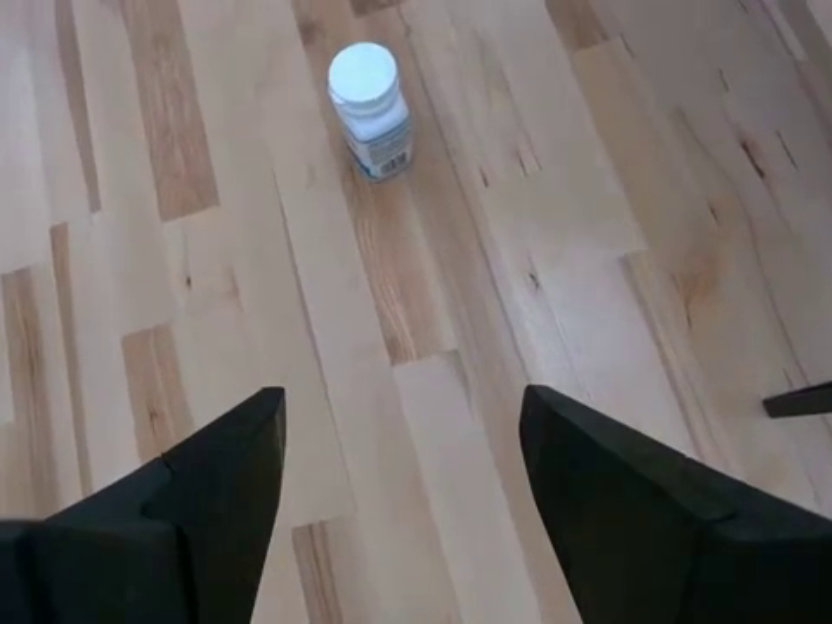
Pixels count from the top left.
> Does the chunky white bottle lie closer than 10 cm to the tips of the claw?
Nope
